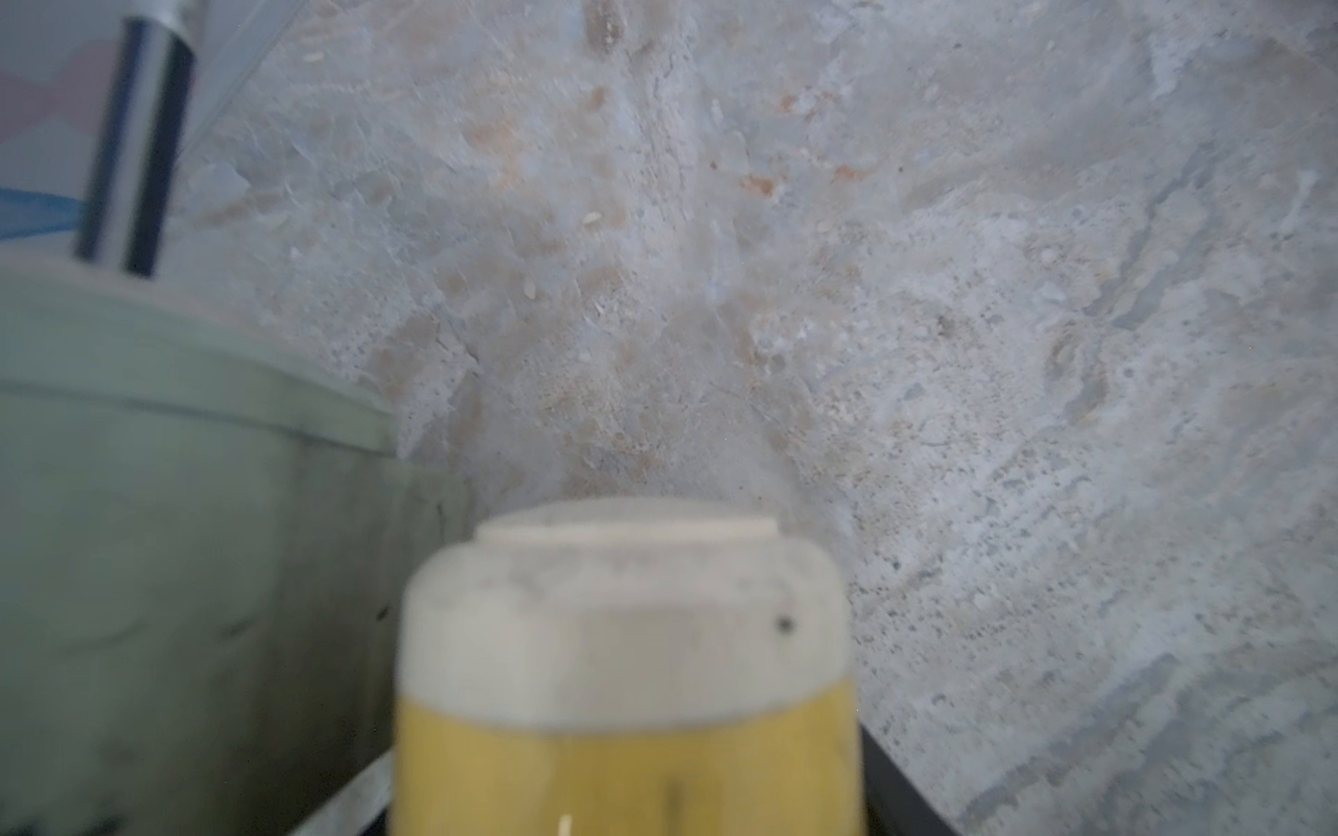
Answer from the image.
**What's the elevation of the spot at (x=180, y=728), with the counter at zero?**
7.2 cm.

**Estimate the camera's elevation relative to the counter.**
12.1 cm.

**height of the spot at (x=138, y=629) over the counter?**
7.6 cm.

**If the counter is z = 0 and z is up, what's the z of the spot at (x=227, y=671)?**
6.9 cm.

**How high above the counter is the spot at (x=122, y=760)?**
7.6 cm.

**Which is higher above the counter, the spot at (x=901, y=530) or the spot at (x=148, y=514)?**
The spot at (x=148, y=514).

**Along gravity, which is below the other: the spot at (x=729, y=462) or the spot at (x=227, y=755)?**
The spot at (x=729, y=462).

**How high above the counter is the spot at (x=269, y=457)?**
6.9 cm.

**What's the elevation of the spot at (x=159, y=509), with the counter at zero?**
7.7 cm.

